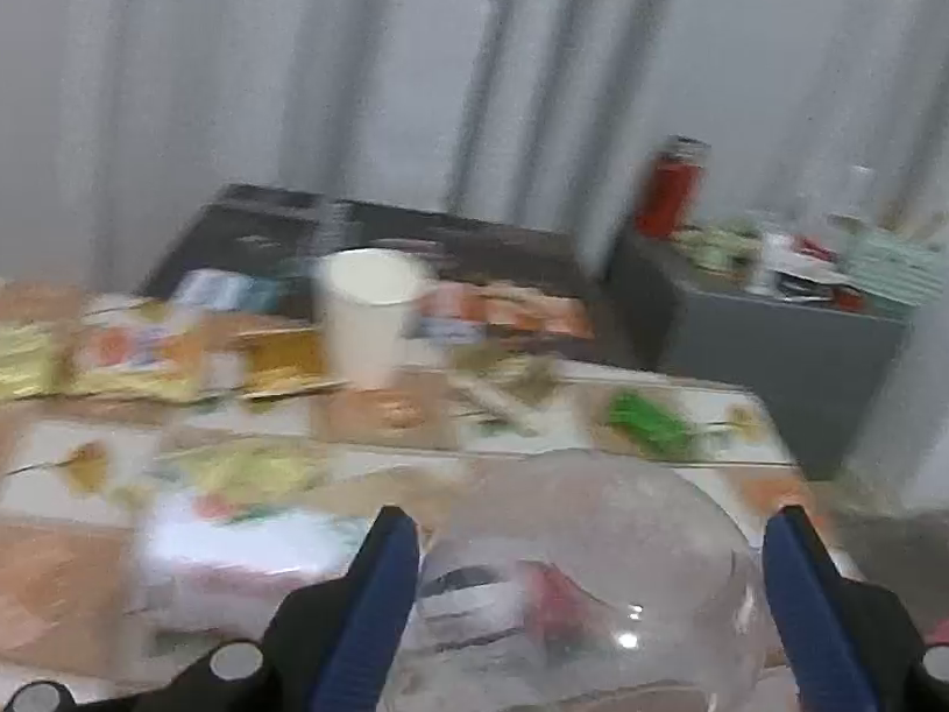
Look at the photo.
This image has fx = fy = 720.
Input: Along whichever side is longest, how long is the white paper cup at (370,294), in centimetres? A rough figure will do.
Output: 10 centimetres.
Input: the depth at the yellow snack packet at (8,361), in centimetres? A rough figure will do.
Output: 37 centimetres.
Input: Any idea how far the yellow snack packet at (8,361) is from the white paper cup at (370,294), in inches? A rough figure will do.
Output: 11 inches.
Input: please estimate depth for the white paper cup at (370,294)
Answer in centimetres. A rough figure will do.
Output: 48 centimetres.
